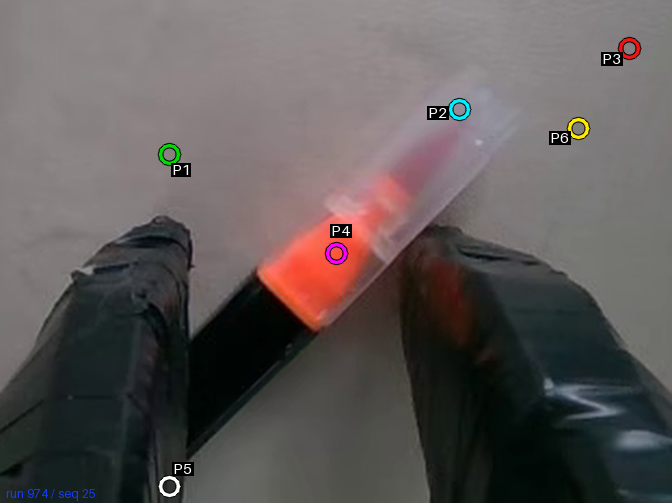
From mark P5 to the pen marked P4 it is 4 centimeters.
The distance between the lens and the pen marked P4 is 10 centimeters.
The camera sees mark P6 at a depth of 11 centimeters.
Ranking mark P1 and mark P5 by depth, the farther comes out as mark P1.
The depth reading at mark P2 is 11 centimeters.
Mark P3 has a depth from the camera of 11 centimeters.
